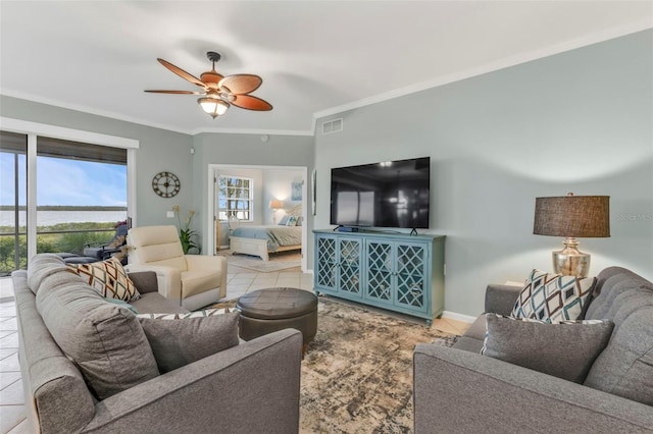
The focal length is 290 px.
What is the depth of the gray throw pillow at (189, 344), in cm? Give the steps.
Opposite edges: (149, 344), (239, 337)
Real span ~ 33.0 cm
Span in the image = sqrt((239 - 149)**2 + (344 - 337)**2) = 90 px
Depth = focal length * real span / span in the image = 290 * 33.0 / 90 = 106.3 cm
